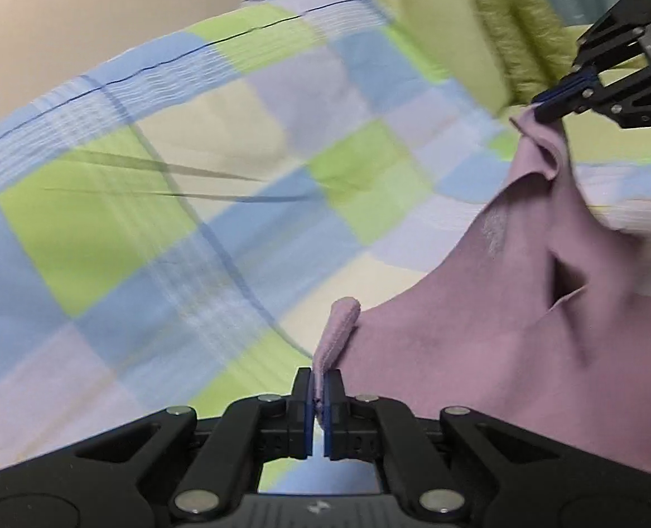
Tell me how far into the scene pixel (239, 176) sits, measured from the camera. No need to be exact. Answer: 49 centimetres
Estimate the camera's range to the checked bedspread at (143, 209). No need to be exact. Answer: 41 centimetres
Please identify which of pixel (281, 406) and pixel (106, 30) is nearest the camera. Answer: Pixel (281, 406)
Say which is nearer to the lens: pixel (392, 187) or pixel (274, 171). Answer: Pixel (274, 171)
From the camera, how far is pixel (228, 142)? No need to be exact. Answer: 48 centimetres
From the camera, how far is pixel (71, 426)? No need to be exact. Answer: 33 centimetres
